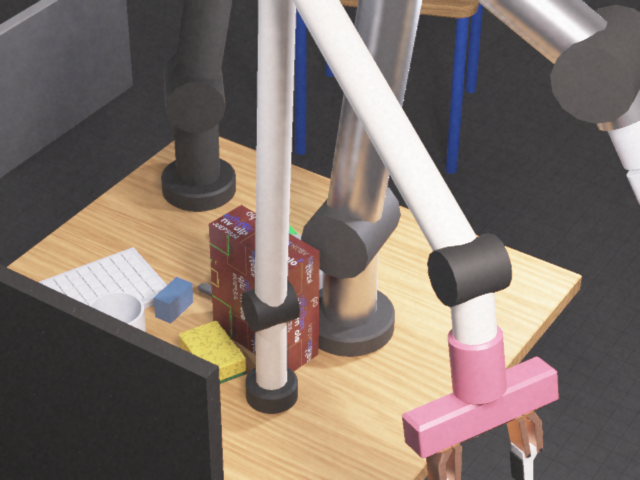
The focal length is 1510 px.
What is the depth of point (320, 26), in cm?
155.4
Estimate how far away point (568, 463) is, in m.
2.934
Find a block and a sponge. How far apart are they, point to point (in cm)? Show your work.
Block: at (173, 300), depth ~ 220.9 cm
Sponge: at (215, 349), depth ~ 213.3 cm
Difference across the image ~ 9.4 cm
Depth difference = 220.9 - 213.3 = 7.6 cm
Distance = sqrt(difference across the image**2 + depth difference**2) = sqrt(9.4**2 + 7.6**2) = 12.1 cm
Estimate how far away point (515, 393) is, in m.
1.485
